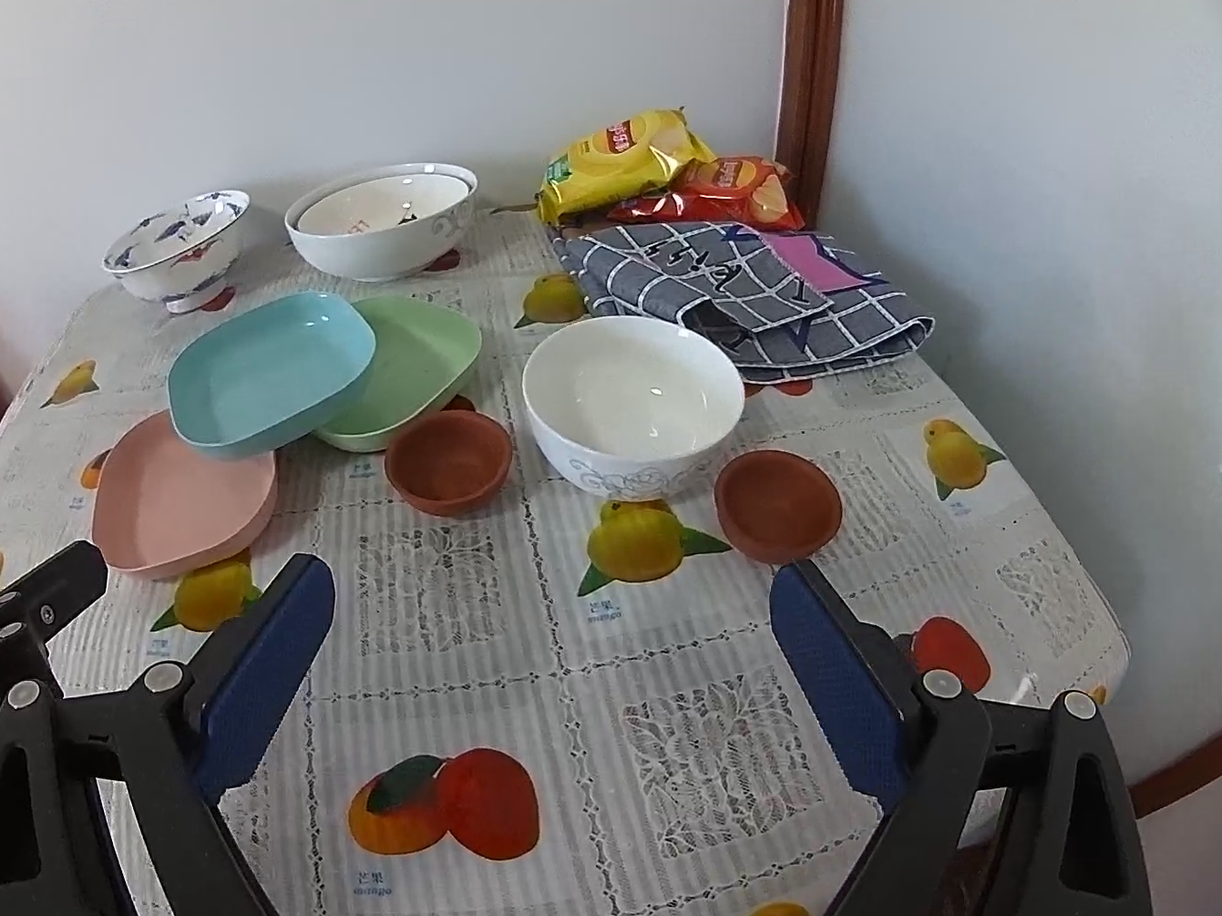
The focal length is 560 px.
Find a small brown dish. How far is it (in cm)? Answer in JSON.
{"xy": [447, 462], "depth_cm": 32.8}
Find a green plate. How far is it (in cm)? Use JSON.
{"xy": [427, 347], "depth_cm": 42.6}
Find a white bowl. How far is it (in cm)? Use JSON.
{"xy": [630, 400], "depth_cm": 34.7}
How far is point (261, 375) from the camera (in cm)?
35.3
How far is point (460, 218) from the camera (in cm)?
48.6
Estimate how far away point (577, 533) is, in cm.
30.3
